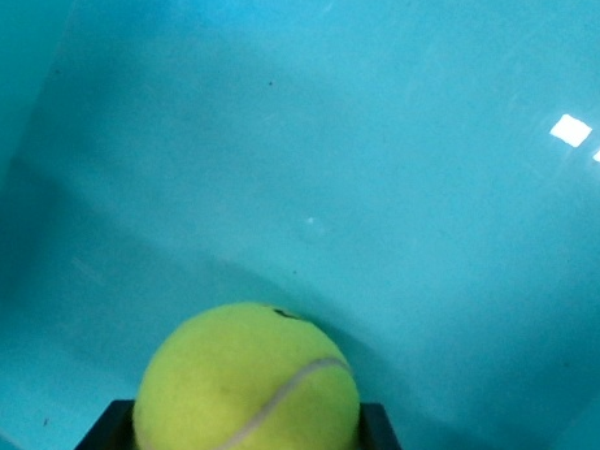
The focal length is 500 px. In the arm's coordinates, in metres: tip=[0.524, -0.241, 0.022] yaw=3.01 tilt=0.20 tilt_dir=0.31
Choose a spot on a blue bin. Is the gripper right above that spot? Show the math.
Blue bin: pixel (417, 138)
Where the gripper would land: (250, 424)
Offset right in the image: about 0.050 m
Offset up in the image: about 0.091 m
Image right, in the arm's axes = (cos(yaw), sin(yaw)) = (cos(3.01), sin(3.01)) = (-0.991, 0.131)
Image up, in the arm's axes = (-sin(yaw), cos(yaw)) = (-0.131, -0.991)
Move = offset right * image right + offset up * image up = 0.050 * (-0.991, 0.131) + 0.091 * (-0.131, -0.991) = (-0.061, -0.084) m
New position = tip + move = (0.524, -0.241) + (-0.061, -0.084) = (0.463, -0.325) m
Length of the move = sqrt((-0.061)^2 + (-0.084)^2) = 0.104 m
Lined up (within 0.02 m)? 0.104 >= 0.02, so no
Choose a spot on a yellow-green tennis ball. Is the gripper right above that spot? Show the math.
Yellow-green tennis ball: pixel (247, 407)
Where the gripper would land: (250, 424)
Offset right in the image: about 0.007 m
Offset up in the image: about 0.023 m
Image right, in the arm's axes = (cos(yaw), sin(yaw)) = (cos(3.01), sin(3.01)) = (-0.991, 0.131)
Image up, in the arm's axes = (-sin(yaw), cos(yaw)) = (-0.131, -0.991)
Move = offset right * image right + offset up * image up = 0.007 * (-0.991, 0.131) + 0.023 * (-0.131, -0.991) = (-0.010, -0.022) m
New position = tip + move = (0.524, -0.241) + (-0.010, -0.022) = (0.514, -0.263) m
Length of the move = sqrt((-0.010)^2 + (-0.022)^2) = 0.024 m
Lined up (within 0.02 m)? 0.024 >= 0.02, so no
